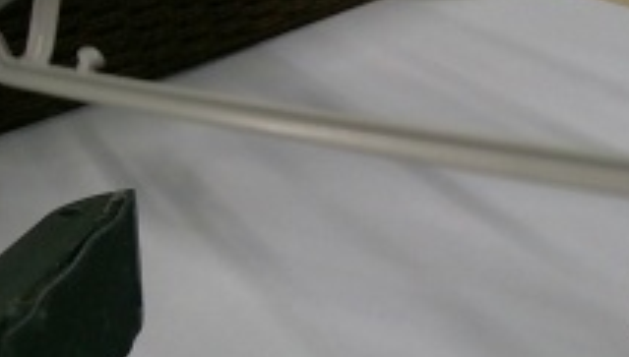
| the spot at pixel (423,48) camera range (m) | 0.434 |
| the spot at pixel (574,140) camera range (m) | 0.338 |
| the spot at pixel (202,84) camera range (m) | 0.418 |
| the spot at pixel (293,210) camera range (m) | 0.308 |
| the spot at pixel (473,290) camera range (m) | 0.259 |
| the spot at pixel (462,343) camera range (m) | 0.238 |
